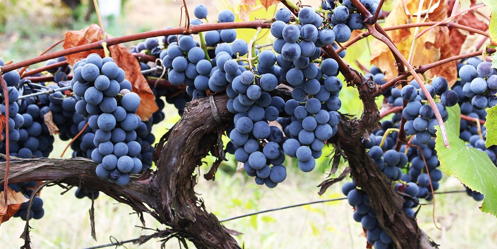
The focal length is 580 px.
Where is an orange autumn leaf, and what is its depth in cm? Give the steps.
Pixel: (121, 62)
Opposite edges: (70, 30), (158, 107)
Apparent span = √((158 - 70)² + (107 - 30)²) = 117 px
Actual span ≈ 14.3 cm
Depth = focal length · actual span / apparent span = 580 · 14.3 / 117 = 70.9 cm
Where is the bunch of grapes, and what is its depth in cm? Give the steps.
Pixel: (109, 116)
Opposite edges: (92, 54), (126, 183)
Apparent span = √((126 - 92)² + (183 - 54)²) = 133 px
Actual span ≈ 14.6 cm
Depth = focal length · actual span / apparent span = 580 · 14.6 / 133 = 63.7 cm
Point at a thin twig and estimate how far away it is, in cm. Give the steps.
Pixel: (416, 77)
Opposite edges: (369, 25), (449, 147)
Apparent span = √((449 - 369)² + (147 - 25)²) = 146 px
Actual span ≈ 14.4 cm
Depth = focal length · actual span / apparent span = 580 · 14.4 / 146 = 57.2 cm
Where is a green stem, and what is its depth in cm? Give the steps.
Pixel: (253, 47)
Opposite edges: (248, 67), (258, 27)
Apparent span = √((258 - 248)² + (67 - 27)²) = 41 px
Actual span ≈ 4.2 cm
Depth = focal length · actual span / apparent span = 580 · 4.2 / 41 = 59.4 cm
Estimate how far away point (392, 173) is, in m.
0.80
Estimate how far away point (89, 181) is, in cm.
69.7
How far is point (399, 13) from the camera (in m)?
0.80
